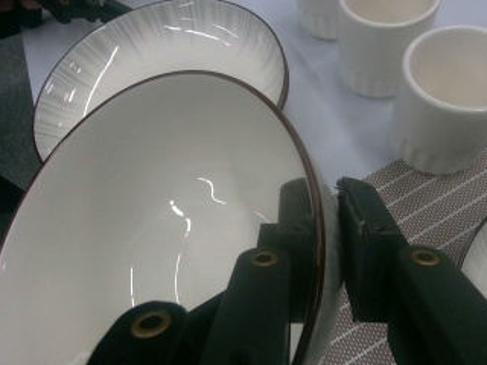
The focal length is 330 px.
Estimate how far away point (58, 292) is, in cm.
12.0
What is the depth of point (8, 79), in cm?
128.1
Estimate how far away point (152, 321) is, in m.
0.06
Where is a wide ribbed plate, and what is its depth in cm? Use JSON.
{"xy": [160, 63], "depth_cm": 28.0}
